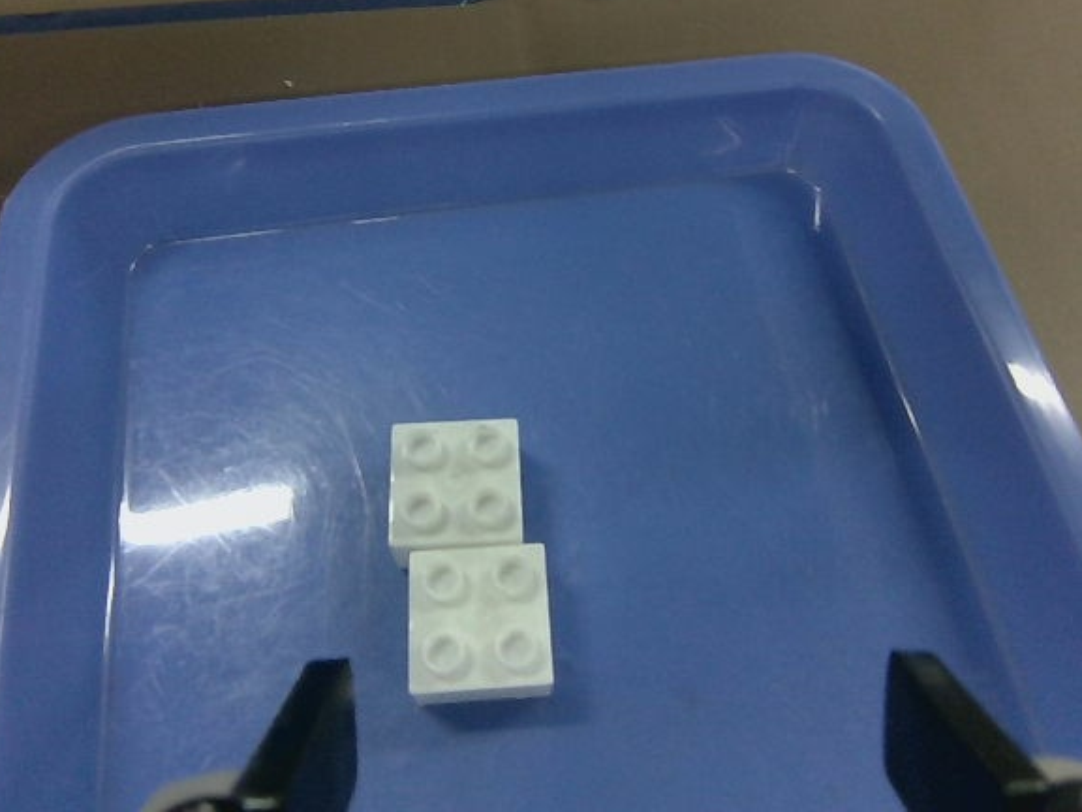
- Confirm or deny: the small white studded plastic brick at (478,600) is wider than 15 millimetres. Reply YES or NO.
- YES.
